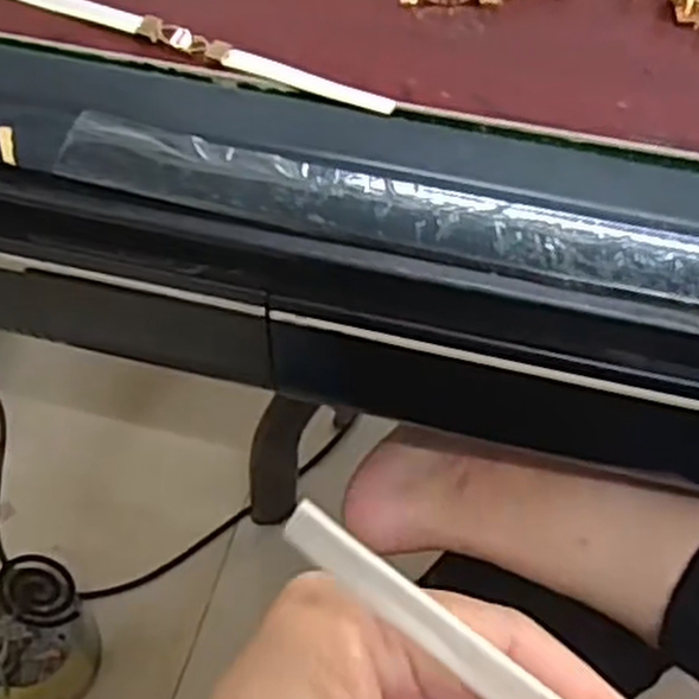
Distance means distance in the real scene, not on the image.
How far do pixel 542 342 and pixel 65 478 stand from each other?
2.897 ft

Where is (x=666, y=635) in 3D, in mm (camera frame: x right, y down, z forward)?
(160, 144, 469)

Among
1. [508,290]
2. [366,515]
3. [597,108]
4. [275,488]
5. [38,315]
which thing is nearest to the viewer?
[508,290]

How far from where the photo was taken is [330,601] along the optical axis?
0.625 ft

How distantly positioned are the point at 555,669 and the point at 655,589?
1.028ft

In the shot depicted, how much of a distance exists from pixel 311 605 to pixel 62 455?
1036 millimetres

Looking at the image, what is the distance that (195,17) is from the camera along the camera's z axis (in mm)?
439

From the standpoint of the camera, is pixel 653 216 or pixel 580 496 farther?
pixel 580 496

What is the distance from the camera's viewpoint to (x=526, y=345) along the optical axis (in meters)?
0.40

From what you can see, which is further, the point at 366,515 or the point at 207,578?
the point at 207,578

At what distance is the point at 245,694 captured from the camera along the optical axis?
0.18 metres

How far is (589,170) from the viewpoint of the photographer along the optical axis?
0.39 metres

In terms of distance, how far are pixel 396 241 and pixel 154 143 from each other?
116mm

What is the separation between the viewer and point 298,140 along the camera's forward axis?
0.39m

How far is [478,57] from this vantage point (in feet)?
1.42

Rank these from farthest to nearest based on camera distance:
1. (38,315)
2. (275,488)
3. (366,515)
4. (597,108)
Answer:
(275,488) → (366,515) → (38,315) → (597,108)

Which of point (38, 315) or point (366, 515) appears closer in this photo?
point (38, 315)

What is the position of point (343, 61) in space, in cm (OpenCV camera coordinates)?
(-0.3, -13.7, 42.4)

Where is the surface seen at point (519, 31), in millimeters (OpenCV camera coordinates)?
(84, -158, 443)

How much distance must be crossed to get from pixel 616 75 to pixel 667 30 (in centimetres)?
4.9

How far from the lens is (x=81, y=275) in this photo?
1.414ft

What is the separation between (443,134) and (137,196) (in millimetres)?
138

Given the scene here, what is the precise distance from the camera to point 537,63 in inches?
16.87
